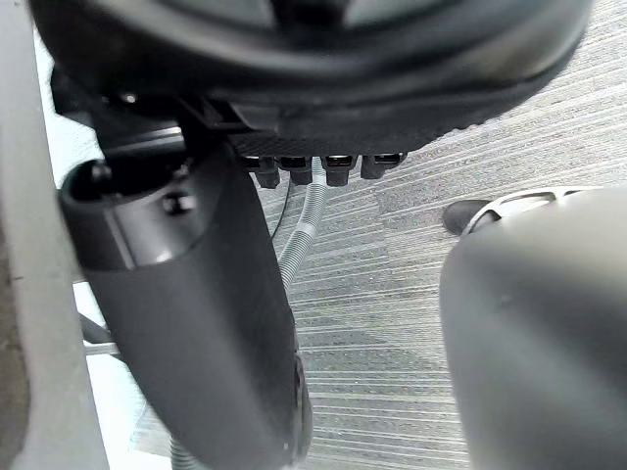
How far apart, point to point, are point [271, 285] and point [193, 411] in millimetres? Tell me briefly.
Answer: Estimated: 32mm.
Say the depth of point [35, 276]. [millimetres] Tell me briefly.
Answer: It's 116mm away.
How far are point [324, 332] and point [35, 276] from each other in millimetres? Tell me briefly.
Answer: approx 630mm
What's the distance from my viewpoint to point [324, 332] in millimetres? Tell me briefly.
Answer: Maybe 698mm.
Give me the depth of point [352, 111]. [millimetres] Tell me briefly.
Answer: 52mm from the camera.
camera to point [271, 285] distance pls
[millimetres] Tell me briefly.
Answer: Somewhere near 79mm.
